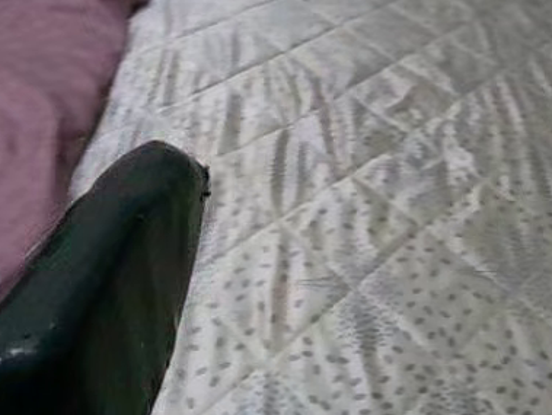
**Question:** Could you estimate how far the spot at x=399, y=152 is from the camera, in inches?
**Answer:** 24.3 inches

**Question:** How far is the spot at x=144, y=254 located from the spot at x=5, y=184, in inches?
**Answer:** 19.7 inches

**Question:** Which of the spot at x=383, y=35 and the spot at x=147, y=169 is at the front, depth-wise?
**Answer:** the spot at x=147, y=169

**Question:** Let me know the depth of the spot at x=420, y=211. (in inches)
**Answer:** 22.4 inches

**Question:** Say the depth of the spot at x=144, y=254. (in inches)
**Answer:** 3.1 inches

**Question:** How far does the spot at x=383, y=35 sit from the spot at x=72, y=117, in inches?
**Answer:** 15.7 inches

